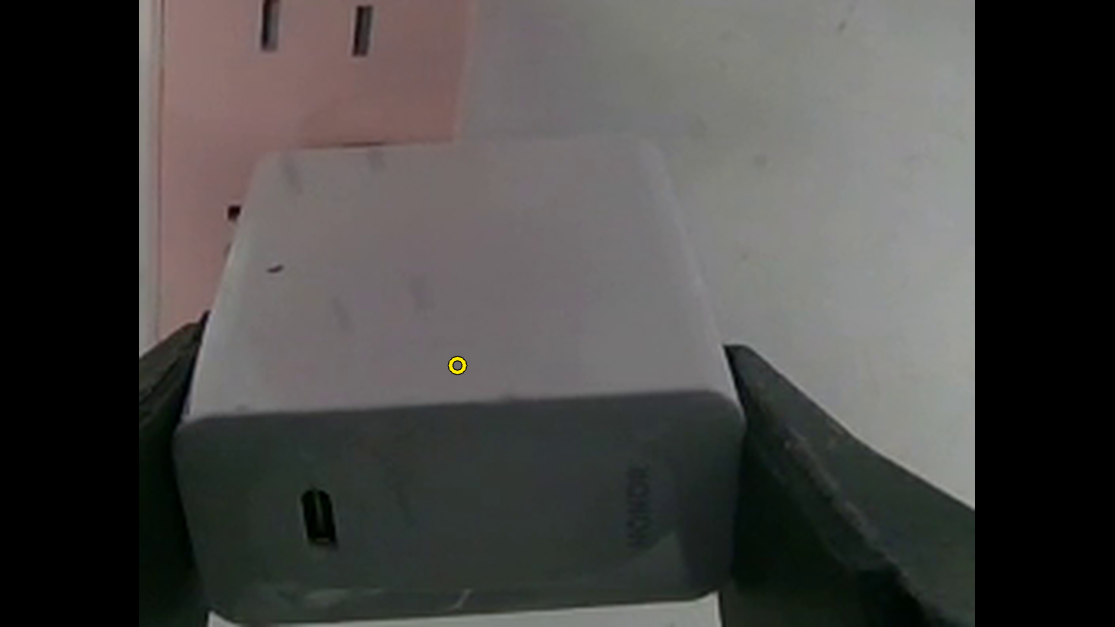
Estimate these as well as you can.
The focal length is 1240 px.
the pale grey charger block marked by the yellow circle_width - 5 cm
